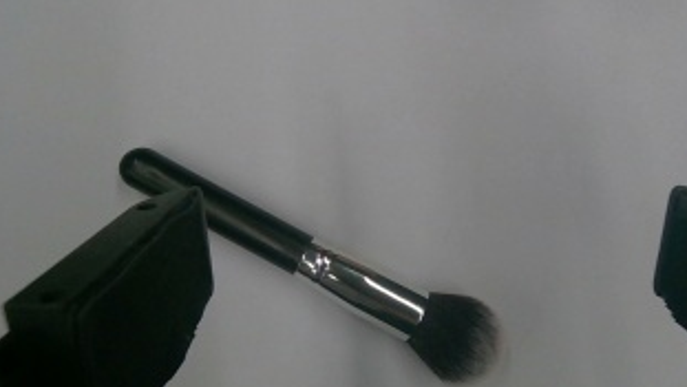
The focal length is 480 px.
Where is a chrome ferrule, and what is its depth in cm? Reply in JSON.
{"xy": [374, 297], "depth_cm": 18.3}
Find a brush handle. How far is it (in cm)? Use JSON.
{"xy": [244, 222], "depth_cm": 18.5}
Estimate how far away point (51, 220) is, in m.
0.19
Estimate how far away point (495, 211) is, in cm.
21.4
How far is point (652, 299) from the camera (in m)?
0.22
